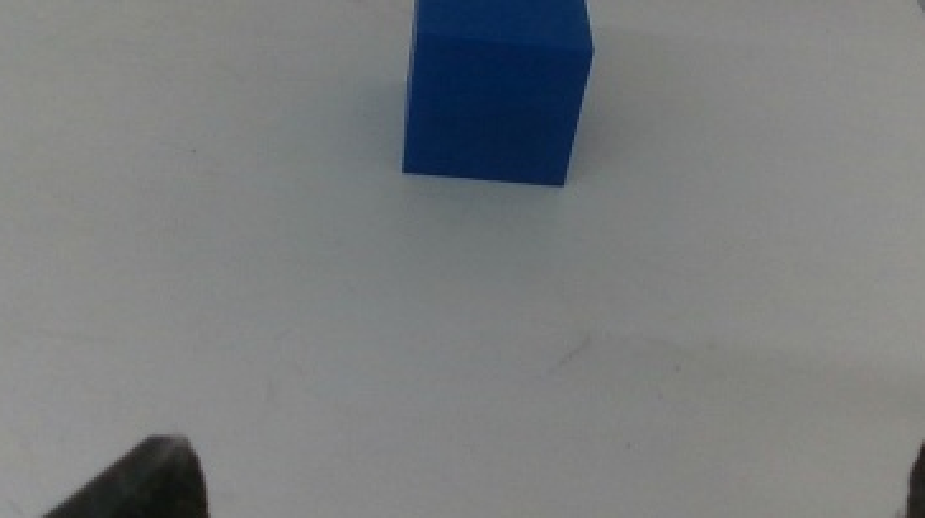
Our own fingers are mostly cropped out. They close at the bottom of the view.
The depth of the blue cube is 13.0 in.
The lateral move that lines the hand up with the blue cube is 0.3 in left.
